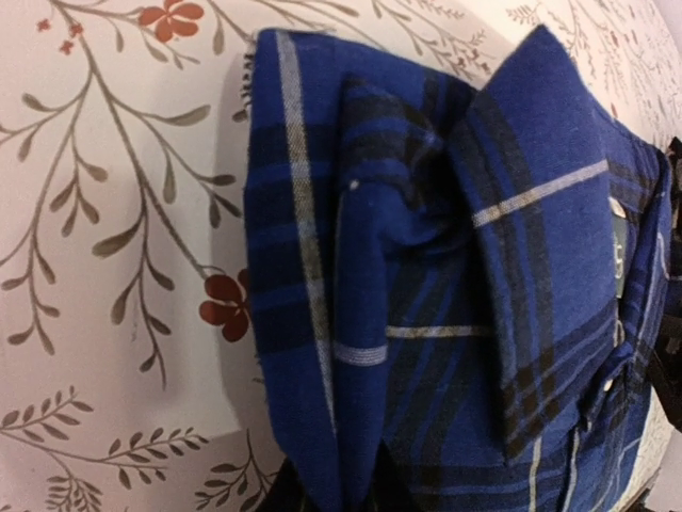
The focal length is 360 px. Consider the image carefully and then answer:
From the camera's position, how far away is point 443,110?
101mm

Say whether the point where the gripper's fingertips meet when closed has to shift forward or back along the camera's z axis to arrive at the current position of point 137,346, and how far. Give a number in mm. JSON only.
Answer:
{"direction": "back", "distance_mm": 18}

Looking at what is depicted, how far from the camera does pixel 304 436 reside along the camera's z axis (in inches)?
2.93

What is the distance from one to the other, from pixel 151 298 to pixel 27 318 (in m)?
0.033

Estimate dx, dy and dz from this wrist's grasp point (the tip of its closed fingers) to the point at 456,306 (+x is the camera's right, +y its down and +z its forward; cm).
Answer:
(3.2, -3.7, 0.0)

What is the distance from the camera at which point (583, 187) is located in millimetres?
85

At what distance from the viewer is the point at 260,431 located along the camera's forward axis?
0.091m

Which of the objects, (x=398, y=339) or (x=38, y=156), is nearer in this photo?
(x=38, y=156)

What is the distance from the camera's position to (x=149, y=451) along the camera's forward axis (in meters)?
0.077

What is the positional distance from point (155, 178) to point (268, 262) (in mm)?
33

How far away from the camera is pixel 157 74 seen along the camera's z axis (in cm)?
7.3

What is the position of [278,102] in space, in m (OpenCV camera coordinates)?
(-0.014, -0.035, 0.080)

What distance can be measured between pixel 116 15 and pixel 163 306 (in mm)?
74

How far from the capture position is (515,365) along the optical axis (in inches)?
3.43

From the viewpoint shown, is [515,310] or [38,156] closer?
[38,156]

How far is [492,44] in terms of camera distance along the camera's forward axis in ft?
0.398

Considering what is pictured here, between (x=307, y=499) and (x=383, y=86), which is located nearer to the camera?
(x=307, y=499)

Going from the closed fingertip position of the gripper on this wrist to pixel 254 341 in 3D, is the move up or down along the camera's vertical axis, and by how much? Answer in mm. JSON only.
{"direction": "up", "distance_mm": 29}

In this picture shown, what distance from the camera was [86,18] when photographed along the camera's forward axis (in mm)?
63

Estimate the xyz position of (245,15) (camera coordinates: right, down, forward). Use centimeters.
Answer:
(-2.4, -6.2, 8.1)

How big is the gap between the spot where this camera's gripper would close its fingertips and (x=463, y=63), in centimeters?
12.9

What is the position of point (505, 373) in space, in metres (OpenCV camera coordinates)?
(0.045, 0.033, 0.087)

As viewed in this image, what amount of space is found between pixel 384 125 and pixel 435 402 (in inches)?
2.93

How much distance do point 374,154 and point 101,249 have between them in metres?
0.066
